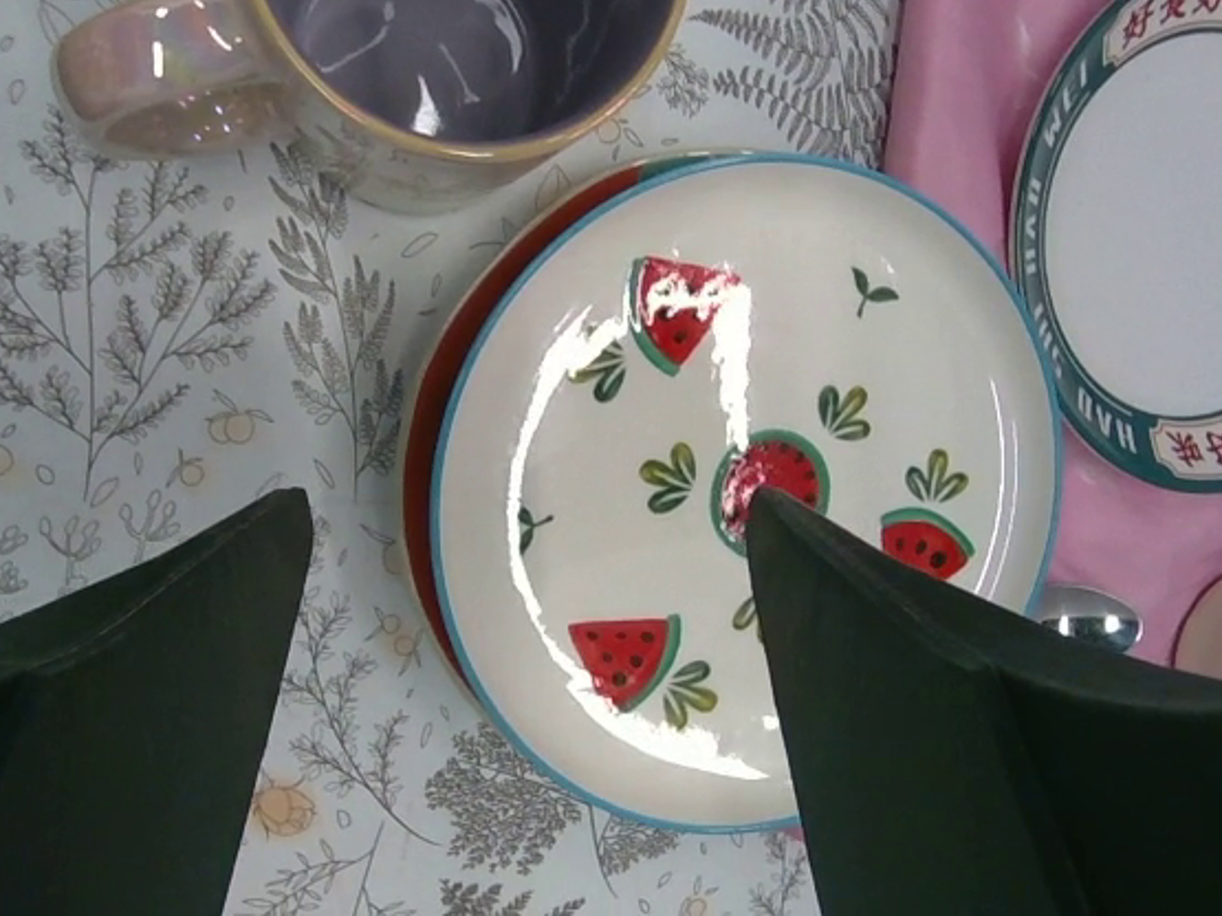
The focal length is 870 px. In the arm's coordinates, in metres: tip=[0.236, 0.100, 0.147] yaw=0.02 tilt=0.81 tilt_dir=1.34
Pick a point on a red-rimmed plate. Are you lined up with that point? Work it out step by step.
Red-rimmed plate: pixel (426, 454)
Where the gripper would land, going straight down: (447, 439)
Gap right in the image: about -0.003 m
Gap up in the image: about -0.007 m
Image right, in the arm's axes = (cos(yaw), sin(yaw)) = (cos(0.02), sin(0.02)) = (1.000, 0.020)
Image up, in the arm's axes = (-sin(yaw), cos(yaw)) = (-0.020, 1.000)
Move = gap right * image right + gap up * image up = -0.003 * (1.000, 0.020) + (-0.007) * (-0.020, 1.000) = (-0.003, -0.007) m
Goal = tip + move = (0.236, 0.100) + (-0.003, -0.007) = (0.233, 0.093) m
Distance to move = sqrt((-0.003)^2 + (-0.007)^2) = 0.008 m
Lined up (within 0.02 m)? 0.008 < 0.02, so yes
